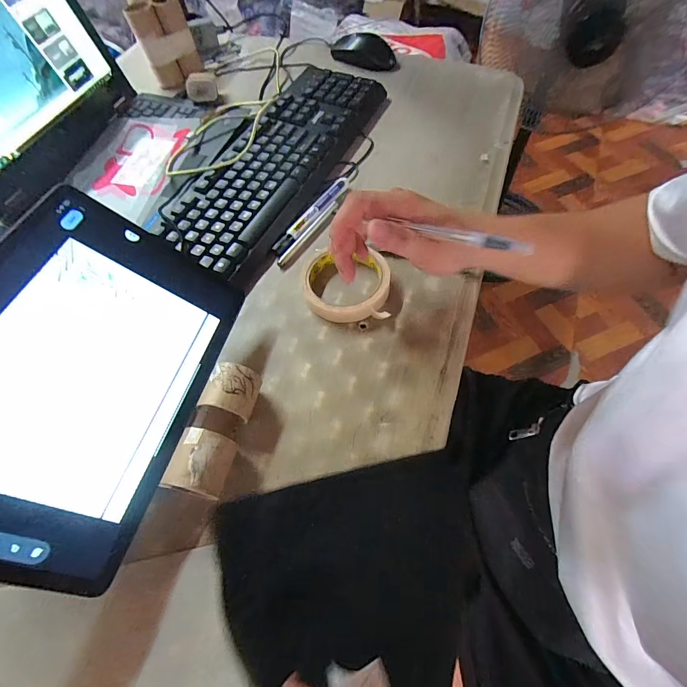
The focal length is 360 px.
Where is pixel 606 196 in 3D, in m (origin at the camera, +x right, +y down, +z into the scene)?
(1.142, -0.638, 1.582)

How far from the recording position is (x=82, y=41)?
503 millimetres

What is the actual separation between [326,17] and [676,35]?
145.3 centimetres

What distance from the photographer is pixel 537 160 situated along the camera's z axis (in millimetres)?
1555

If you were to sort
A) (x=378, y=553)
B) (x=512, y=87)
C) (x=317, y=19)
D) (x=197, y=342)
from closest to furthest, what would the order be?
(x=197, y=342), (x=378, y=553), (x=512, y=87), (x=317, y=19)

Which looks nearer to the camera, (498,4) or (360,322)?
(360,322)

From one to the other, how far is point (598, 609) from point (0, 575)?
0.436m

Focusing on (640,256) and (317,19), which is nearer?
(640,256)

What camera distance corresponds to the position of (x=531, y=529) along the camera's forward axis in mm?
378

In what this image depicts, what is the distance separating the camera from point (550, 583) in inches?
13.95

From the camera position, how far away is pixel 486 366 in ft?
3.755

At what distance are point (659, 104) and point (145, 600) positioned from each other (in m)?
2.308

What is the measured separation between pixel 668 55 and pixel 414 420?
6.881ft

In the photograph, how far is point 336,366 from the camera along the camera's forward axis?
34.5 centimetres

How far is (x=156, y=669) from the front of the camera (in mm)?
234

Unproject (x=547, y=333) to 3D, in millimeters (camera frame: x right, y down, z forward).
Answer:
(639, -30, 1140)

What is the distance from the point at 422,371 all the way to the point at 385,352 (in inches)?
1.52

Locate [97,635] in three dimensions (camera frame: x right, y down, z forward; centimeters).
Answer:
(-16.6, 19.7, 24.6)

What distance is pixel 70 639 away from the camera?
246 millimetres

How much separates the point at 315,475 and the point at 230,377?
0.105m

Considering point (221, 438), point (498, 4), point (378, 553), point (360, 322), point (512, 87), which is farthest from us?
point (498, 4)

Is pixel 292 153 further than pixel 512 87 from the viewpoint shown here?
No

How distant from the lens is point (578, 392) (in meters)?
0.469
